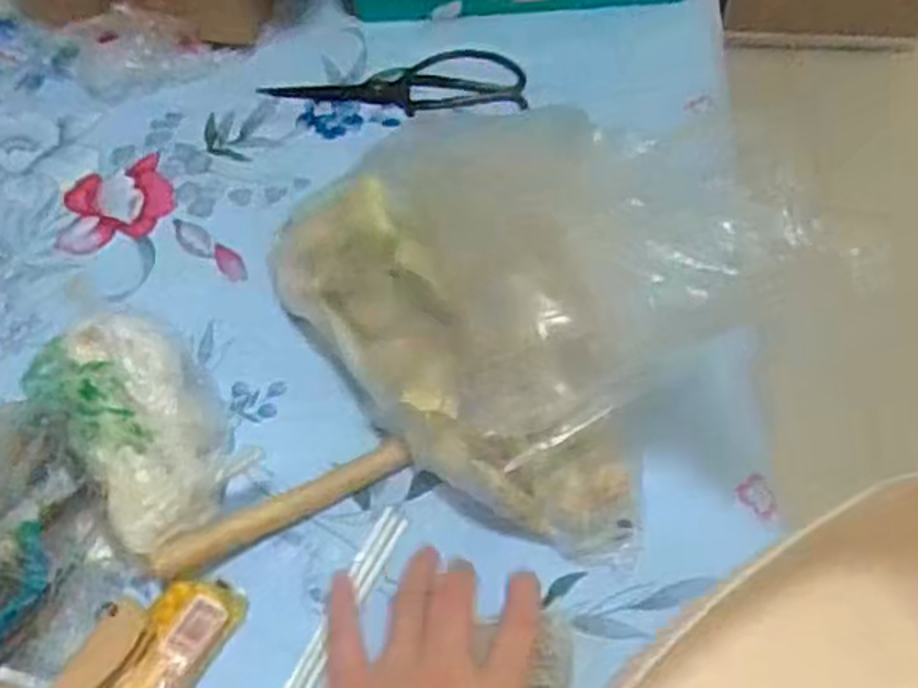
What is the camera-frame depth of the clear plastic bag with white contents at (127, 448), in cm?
55.1
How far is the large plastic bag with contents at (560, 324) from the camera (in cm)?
58.5
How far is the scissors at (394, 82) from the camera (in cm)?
74.1
